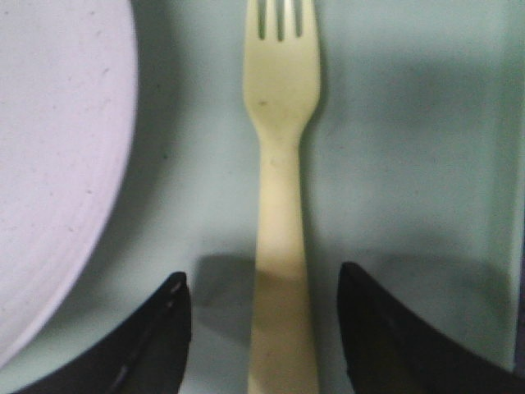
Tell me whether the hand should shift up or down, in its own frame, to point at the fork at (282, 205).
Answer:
up
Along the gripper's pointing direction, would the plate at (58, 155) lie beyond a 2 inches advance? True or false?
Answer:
false
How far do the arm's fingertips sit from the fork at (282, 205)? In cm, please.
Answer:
2.8 centimeters
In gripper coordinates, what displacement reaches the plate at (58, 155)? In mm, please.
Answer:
left: 71 millimeters, up: 33 millimeters, forward: 34 millimeters
